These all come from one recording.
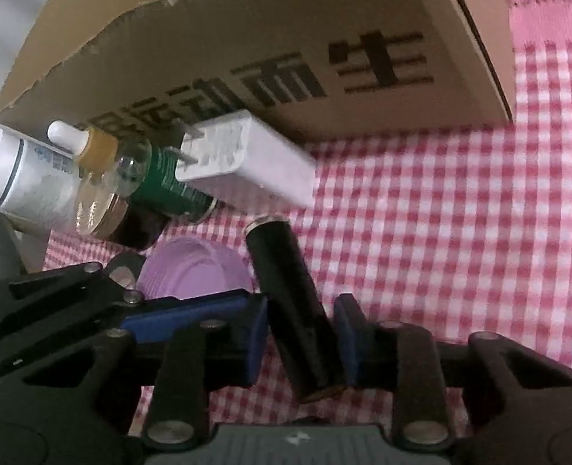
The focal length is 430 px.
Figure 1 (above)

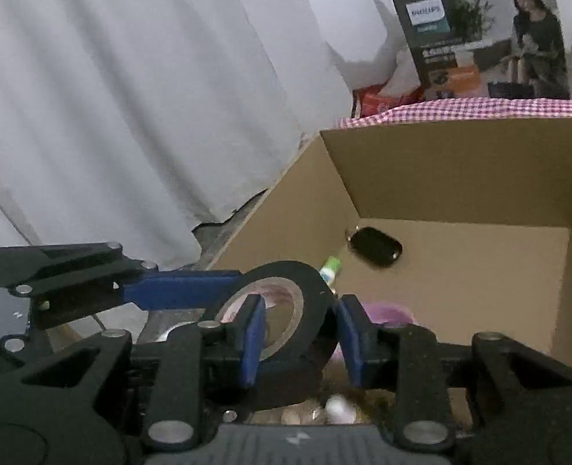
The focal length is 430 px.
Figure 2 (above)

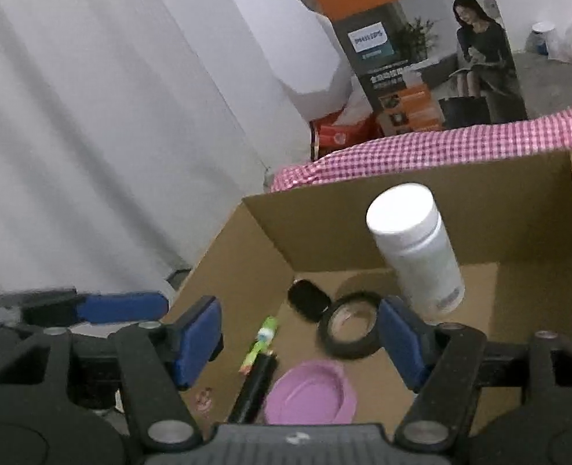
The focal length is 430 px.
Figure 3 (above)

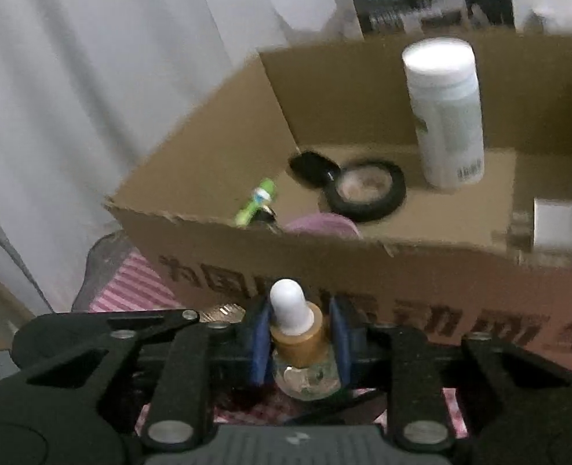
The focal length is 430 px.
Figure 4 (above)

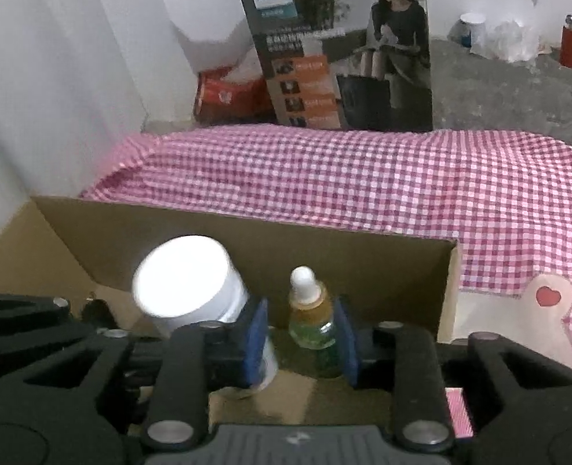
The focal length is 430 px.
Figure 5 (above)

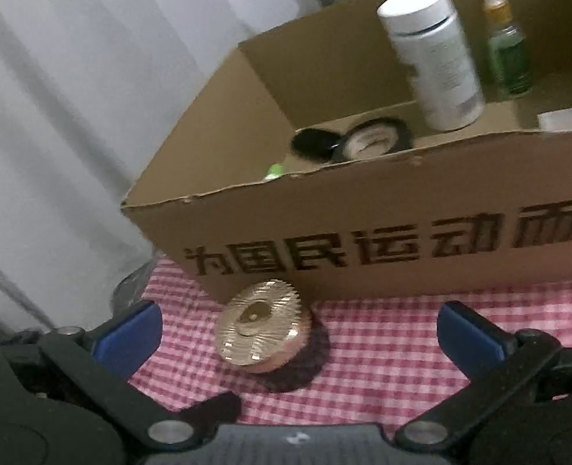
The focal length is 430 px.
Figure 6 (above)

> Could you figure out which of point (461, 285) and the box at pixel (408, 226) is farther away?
point (461, 285)
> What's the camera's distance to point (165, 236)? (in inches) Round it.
10 in
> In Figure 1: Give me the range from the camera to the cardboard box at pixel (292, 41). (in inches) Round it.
5 in
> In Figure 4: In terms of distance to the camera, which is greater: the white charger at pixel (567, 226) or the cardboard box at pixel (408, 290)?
the white charger
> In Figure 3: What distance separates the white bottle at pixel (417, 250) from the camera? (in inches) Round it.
12 in
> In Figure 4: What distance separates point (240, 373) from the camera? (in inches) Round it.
4 in
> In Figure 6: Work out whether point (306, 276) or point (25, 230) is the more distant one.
point (25, 230)
